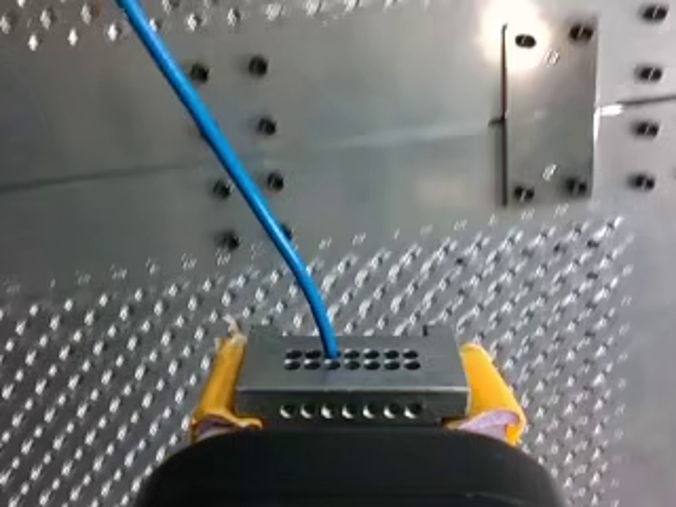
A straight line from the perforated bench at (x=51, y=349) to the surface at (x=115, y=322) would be 4.2 cm long.
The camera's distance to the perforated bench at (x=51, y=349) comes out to 38.0 cm.
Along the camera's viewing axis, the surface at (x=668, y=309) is 40.4 cm out.
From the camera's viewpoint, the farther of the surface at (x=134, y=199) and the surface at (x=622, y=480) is the surface at (x=622, y=480).
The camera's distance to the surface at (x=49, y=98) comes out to 33.3 cm.
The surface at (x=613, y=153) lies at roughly 36.7 cm from the camera.
